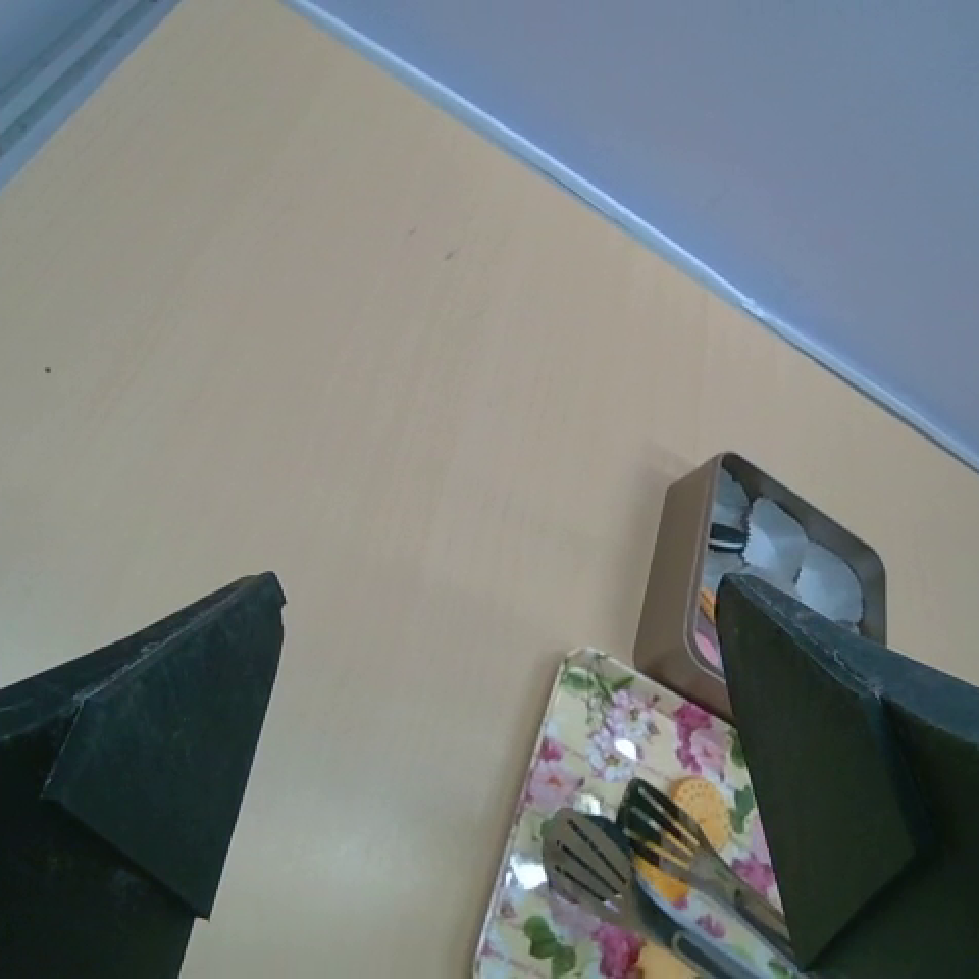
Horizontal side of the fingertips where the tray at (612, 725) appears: right
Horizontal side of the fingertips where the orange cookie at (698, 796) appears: right
